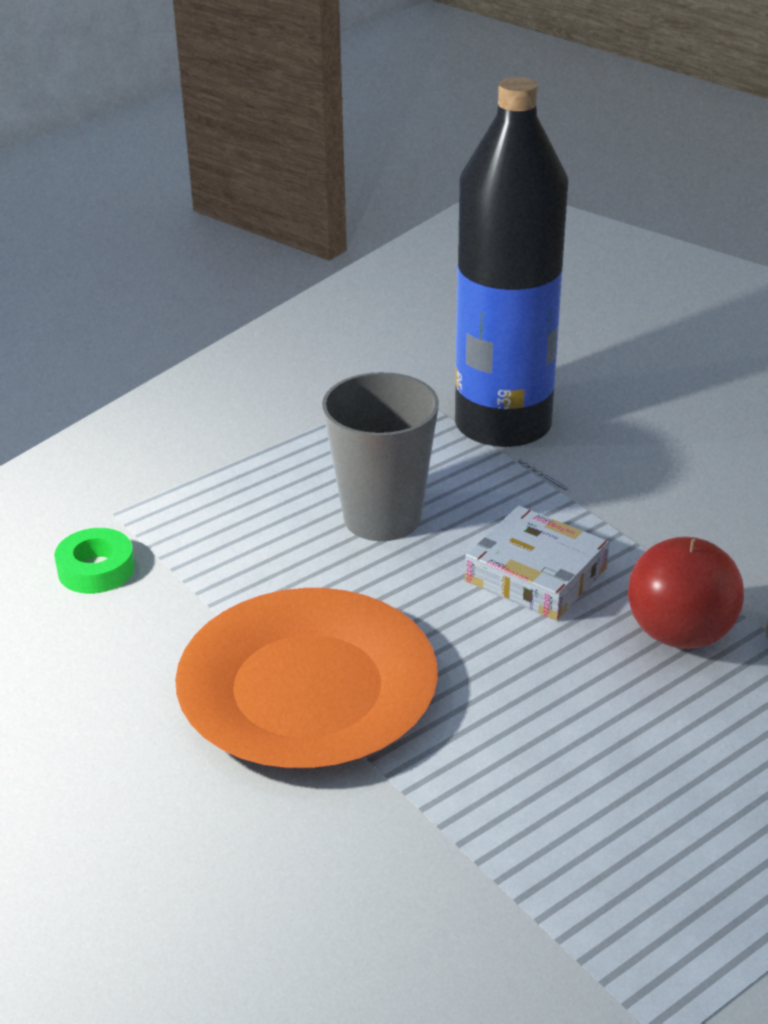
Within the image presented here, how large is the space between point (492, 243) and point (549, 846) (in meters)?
0.494

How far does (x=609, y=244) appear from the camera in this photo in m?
1.600

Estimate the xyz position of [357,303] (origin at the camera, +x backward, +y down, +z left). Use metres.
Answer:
(-1.500, -0.214, 0.027)

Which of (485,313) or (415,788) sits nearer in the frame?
(415,788)

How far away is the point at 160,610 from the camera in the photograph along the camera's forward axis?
1115 mm

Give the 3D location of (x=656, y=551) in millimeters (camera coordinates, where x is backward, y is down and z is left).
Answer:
(-1051, 28, -196)

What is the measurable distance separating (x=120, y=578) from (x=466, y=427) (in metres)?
0.344

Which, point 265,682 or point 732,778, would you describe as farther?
point 265,682

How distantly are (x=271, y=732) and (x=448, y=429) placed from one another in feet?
1.324

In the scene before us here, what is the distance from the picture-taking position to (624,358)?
140.6 centimetres

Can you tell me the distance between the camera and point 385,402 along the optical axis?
118.3cm

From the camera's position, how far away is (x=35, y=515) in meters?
1.214

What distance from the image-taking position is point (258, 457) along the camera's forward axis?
127.7 centimetres

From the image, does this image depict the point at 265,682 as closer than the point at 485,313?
Yes

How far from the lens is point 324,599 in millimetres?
1099

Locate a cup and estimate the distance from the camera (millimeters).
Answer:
(381, 461), 1119 millimeters

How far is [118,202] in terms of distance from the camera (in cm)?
356.4

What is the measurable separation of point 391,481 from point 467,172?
0.258 meters

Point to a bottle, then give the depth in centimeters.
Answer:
(509,275), 118.5 centimeters
